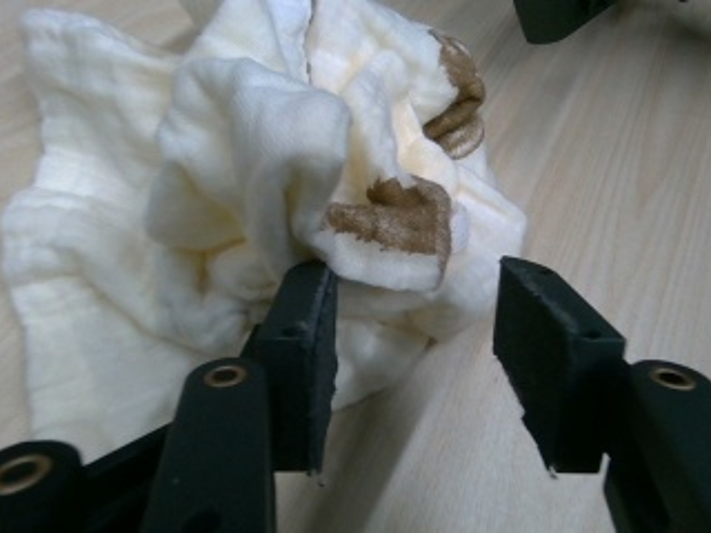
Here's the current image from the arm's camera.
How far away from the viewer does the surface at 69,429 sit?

115 mm.

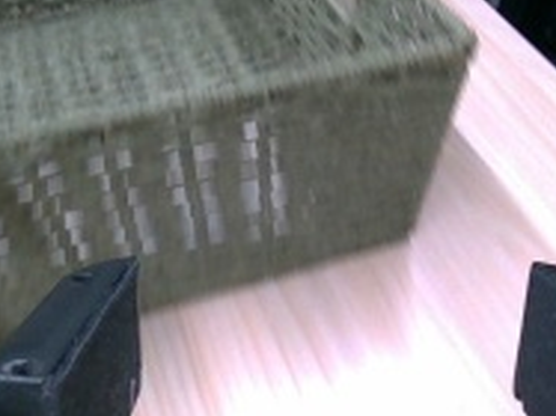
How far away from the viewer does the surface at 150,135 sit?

220 mm.

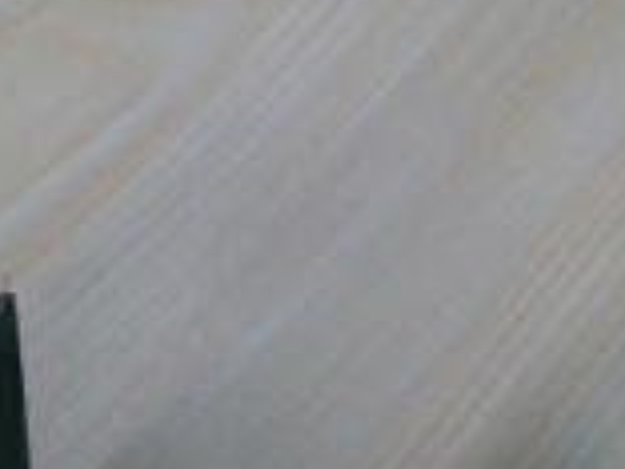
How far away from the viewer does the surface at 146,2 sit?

158 mm.

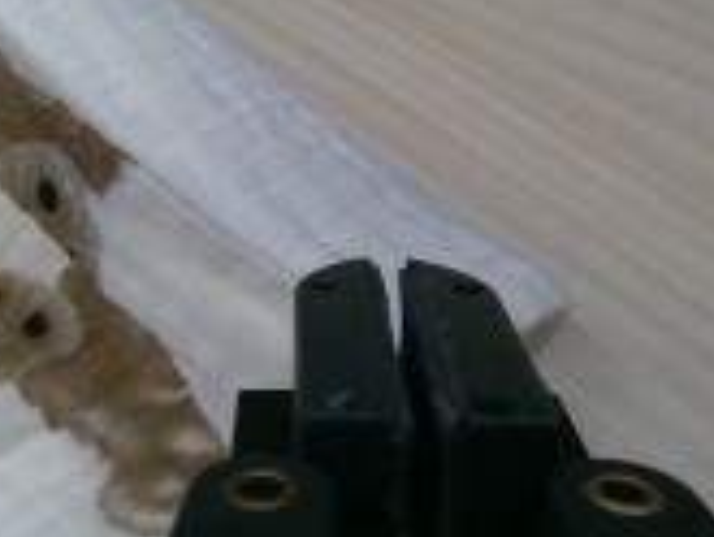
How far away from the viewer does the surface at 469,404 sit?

75 mm.

